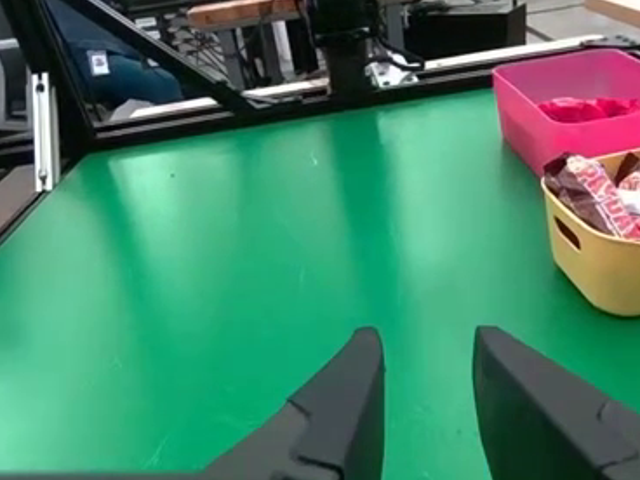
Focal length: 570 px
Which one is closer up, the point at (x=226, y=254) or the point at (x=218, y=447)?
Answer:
point at (x=218, y=447)
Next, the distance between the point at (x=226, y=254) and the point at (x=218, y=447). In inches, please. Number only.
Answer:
7.8
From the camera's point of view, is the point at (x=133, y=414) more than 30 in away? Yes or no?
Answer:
No.
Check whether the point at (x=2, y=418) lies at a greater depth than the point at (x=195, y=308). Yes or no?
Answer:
No.
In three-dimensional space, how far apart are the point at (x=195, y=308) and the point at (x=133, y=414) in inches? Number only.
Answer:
3.8
